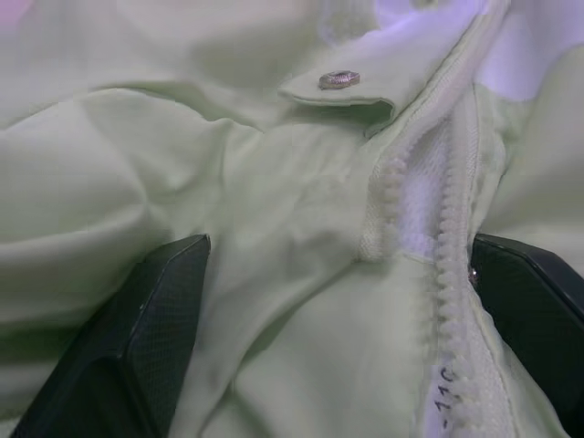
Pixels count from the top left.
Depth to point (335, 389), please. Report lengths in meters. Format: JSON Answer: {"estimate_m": 0.070}
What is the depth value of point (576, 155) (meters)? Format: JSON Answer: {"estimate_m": 0.095}
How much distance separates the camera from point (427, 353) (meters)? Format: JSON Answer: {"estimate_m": 0.072}
